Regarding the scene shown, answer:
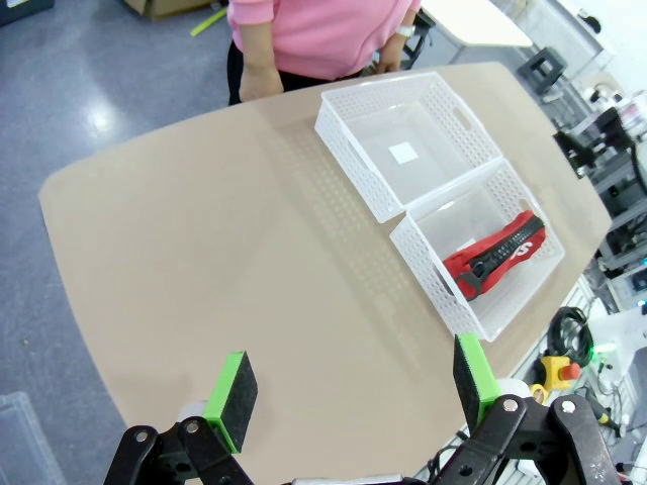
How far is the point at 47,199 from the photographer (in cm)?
39.0

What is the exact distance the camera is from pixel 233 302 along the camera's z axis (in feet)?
1.424

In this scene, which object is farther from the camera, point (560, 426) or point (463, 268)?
point (463, 268)

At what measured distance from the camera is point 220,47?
5.921 ft

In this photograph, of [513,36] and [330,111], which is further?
[513,36]

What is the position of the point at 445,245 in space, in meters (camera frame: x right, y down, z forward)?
(0.195, -0.005, 0.576)

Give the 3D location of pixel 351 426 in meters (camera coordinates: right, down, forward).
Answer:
(0.032, 0.223, 0.421)

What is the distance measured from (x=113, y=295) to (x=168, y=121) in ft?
4.640

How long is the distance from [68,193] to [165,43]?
1793 millimetres

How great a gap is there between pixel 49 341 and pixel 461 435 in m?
1.332

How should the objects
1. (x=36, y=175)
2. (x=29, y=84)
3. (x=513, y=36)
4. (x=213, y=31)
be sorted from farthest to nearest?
(x=213, y=31) → (x=29, y=84) → (x=36, y=175) → (x=513, y=36)

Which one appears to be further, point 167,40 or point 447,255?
point 167,40

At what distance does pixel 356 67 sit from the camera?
2.471 feet

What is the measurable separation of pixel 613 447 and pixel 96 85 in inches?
101.13

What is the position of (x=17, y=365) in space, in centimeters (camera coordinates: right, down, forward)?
(-112.3, 42.7, 94.4)

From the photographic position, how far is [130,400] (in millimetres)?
348

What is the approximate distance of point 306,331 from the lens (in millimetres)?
450

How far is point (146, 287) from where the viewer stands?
40.3cm

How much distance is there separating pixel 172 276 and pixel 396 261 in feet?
1.031

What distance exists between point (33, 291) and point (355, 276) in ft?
4.221

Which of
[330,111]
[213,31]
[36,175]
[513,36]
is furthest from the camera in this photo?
[213,31]

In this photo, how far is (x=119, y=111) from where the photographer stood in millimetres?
1480

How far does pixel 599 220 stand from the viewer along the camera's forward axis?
821 mm
